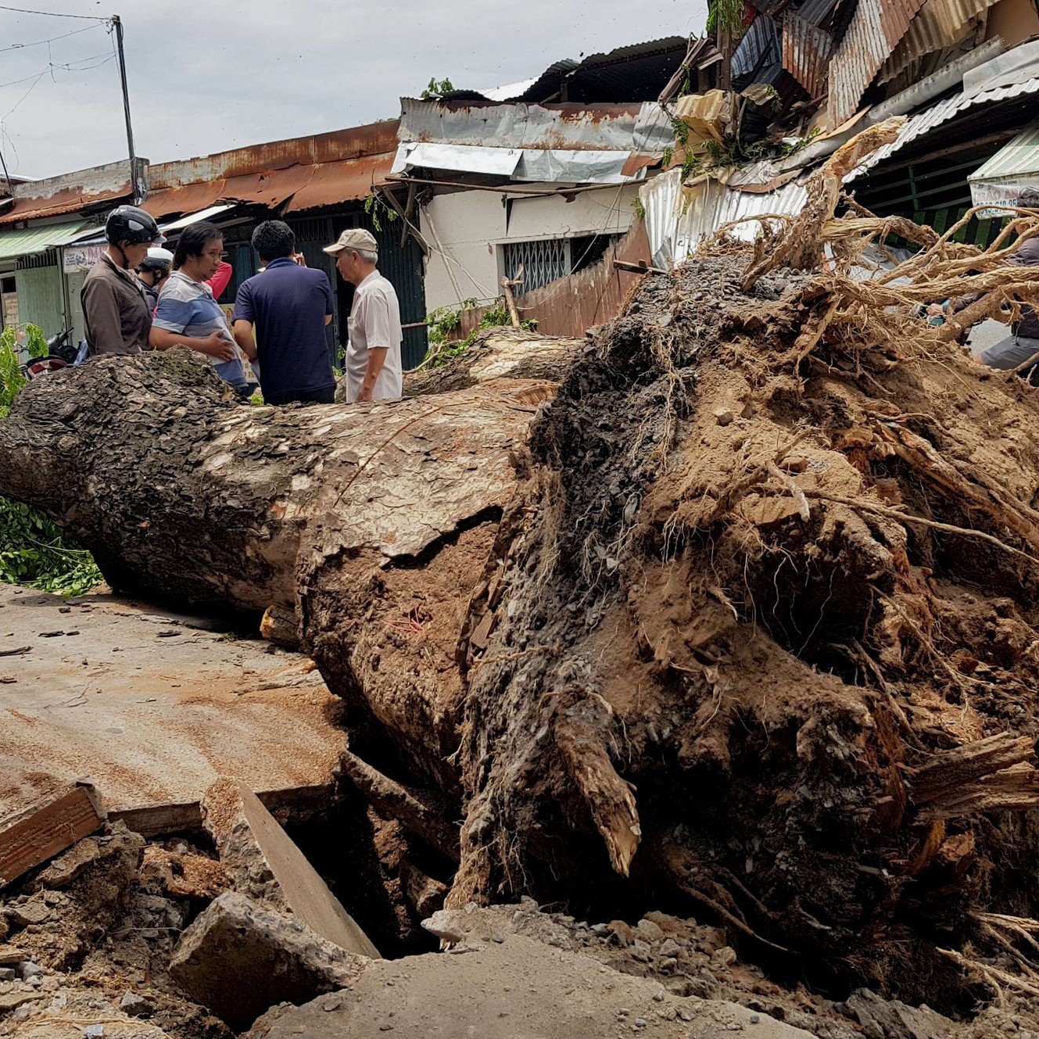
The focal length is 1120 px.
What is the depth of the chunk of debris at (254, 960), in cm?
213.5
